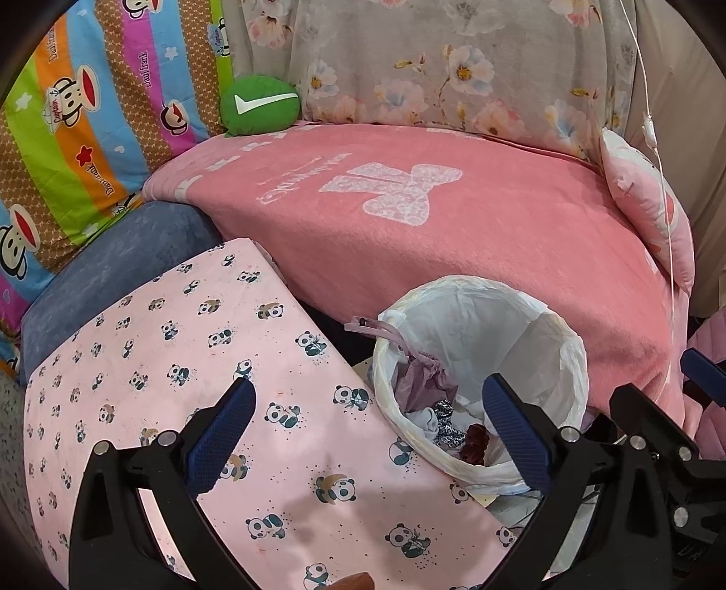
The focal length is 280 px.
The nearer to the camera, of the white plastic liner located at (536,318) and the surface at (244,192), is the white plastic liner located at (536,318).
Between the green cushion located at (261,107) and the pink blanket located at (454,236), the one that comes first in depth is the pink blanket.
In this image, the depth of the surface at (581,255) is roughly 0.339 meters.
In camera coordinates, the surface at (542,223) has a depth of 0.397 meters.
The depth gap between the surface at (307,420) and the farther surface at (596,287) is 0.057 meters.
